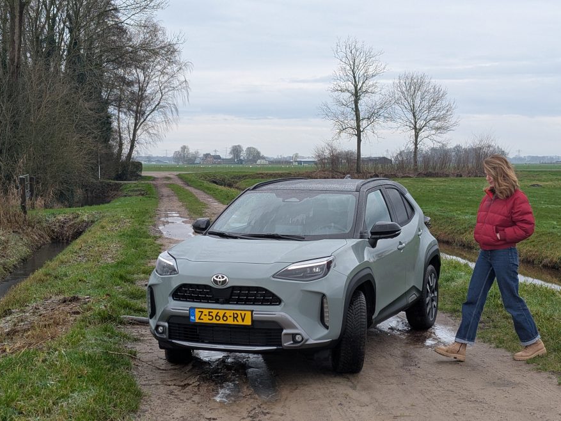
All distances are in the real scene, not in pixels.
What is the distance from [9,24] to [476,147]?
163 feet

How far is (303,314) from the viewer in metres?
5.08

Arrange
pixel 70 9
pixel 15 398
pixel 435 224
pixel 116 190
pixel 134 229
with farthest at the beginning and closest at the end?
pixel 116 190
pixel 70 9
pixel 435 224
pixel 134 229
pixel 15 398

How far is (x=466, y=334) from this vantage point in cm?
623

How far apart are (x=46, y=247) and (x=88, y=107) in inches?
615

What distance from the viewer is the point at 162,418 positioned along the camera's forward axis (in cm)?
466

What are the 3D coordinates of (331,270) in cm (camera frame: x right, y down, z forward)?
(43, 50, 526)

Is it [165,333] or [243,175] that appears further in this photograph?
[243,175]

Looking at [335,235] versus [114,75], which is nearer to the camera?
[335,235]

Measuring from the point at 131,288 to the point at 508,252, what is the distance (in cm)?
570

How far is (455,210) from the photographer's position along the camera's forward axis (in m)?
25.8

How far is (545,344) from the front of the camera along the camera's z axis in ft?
21.8

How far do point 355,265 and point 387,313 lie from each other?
1021 millimetres

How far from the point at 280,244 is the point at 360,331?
1.04 m

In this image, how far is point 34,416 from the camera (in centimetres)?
434

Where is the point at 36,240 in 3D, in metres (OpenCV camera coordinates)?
(-7.00, 0.86, 18.35)

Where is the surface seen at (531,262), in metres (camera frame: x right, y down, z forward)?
(6.66, 1.39, 16.73)

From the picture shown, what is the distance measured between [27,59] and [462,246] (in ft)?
69.1

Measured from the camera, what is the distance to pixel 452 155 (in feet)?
210

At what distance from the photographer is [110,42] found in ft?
118

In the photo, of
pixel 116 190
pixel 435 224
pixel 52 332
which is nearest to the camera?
pixel 52 332

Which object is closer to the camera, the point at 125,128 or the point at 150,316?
the point at 150,316

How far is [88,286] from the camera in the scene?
9.47m
